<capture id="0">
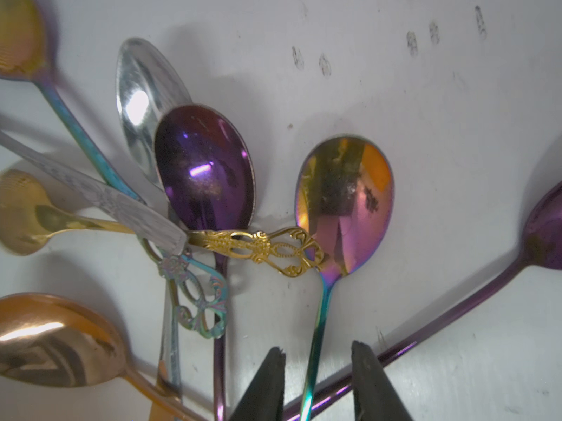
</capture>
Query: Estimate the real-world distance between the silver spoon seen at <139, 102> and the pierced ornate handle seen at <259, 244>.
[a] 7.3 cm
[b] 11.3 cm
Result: a
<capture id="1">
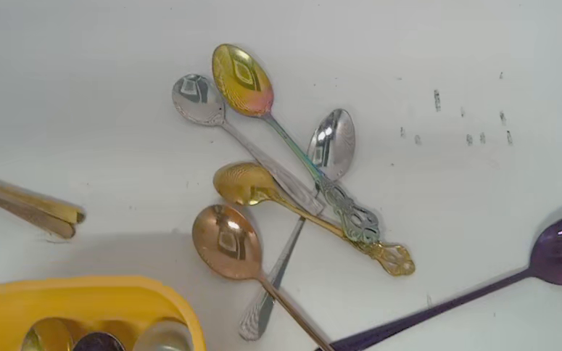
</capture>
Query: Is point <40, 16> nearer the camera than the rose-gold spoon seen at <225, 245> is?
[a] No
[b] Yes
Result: a
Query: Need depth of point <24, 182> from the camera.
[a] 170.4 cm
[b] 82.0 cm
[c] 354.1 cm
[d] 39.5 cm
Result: d
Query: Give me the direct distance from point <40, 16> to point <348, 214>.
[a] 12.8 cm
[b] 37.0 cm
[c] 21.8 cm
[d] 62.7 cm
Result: b
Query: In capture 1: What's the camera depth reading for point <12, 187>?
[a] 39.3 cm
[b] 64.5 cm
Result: a
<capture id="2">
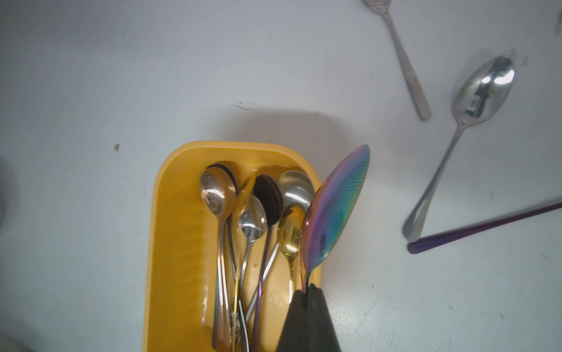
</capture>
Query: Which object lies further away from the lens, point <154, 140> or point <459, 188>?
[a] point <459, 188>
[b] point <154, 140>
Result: b
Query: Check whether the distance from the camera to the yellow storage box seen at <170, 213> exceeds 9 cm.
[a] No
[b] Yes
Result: b
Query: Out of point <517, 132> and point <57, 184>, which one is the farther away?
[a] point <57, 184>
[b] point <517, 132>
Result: a
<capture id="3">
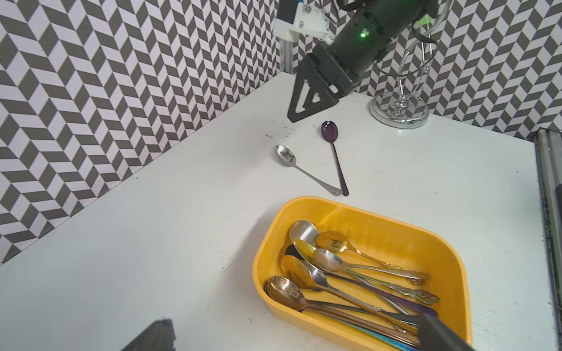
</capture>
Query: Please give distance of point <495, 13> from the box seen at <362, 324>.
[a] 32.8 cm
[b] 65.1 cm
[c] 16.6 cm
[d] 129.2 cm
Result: b
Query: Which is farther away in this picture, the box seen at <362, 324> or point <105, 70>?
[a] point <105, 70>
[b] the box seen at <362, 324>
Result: a
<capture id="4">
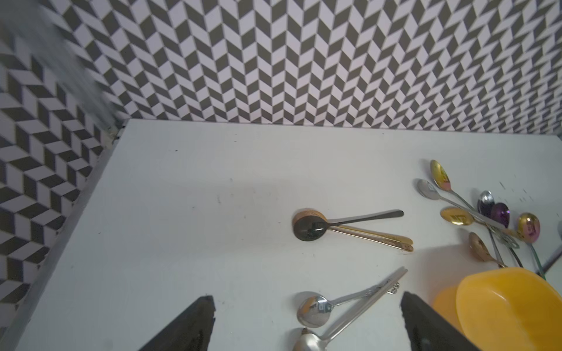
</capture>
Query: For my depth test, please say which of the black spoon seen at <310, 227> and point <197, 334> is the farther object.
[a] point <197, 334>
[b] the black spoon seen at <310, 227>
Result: b
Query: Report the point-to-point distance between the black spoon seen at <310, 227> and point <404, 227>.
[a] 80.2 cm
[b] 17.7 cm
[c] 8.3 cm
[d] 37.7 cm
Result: b
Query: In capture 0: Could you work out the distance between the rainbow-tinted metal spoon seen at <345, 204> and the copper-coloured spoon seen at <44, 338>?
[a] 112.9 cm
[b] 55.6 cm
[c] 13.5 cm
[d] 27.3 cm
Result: c
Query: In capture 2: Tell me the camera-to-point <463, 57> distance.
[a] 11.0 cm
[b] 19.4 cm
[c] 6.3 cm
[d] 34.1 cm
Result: b
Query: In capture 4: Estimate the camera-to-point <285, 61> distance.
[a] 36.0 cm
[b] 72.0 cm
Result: a
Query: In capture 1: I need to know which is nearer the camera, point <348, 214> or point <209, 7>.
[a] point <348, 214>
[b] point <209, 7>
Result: a
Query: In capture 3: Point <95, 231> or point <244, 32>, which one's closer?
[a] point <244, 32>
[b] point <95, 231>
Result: b
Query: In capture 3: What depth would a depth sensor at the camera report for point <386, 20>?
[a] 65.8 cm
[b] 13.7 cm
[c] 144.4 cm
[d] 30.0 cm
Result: d
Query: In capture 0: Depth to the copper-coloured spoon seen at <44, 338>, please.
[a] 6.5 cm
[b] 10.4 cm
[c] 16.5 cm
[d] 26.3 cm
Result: b
